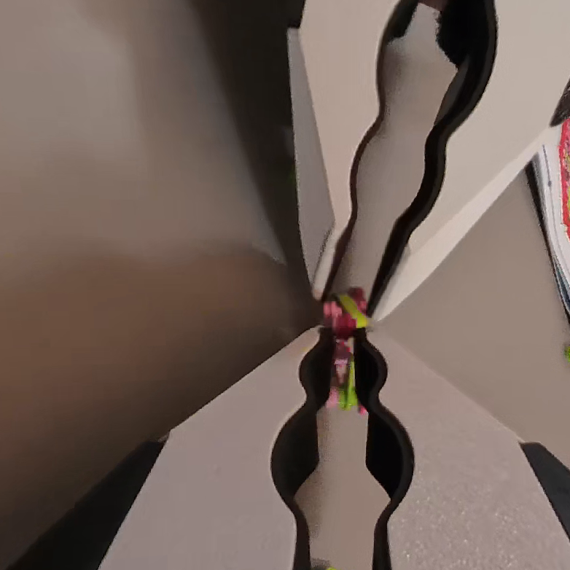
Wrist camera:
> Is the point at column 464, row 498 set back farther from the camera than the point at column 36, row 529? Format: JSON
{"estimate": false}
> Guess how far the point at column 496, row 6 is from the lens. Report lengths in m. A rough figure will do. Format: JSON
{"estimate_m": 0.14}
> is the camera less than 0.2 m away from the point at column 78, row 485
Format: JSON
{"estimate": true}
